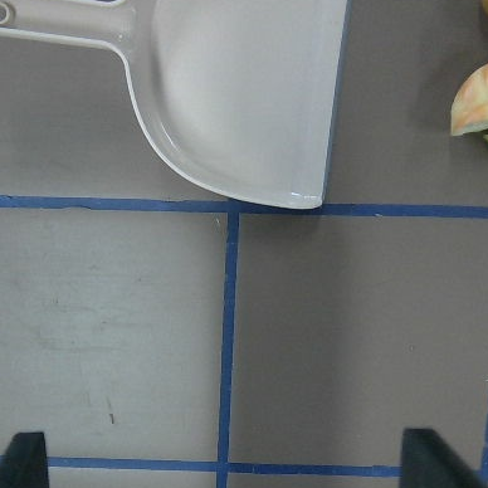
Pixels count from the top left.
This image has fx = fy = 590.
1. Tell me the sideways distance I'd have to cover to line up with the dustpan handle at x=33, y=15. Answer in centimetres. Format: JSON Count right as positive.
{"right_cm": -11.6}
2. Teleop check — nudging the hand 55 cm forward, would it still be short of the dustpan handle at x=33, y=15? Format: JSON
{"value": false}
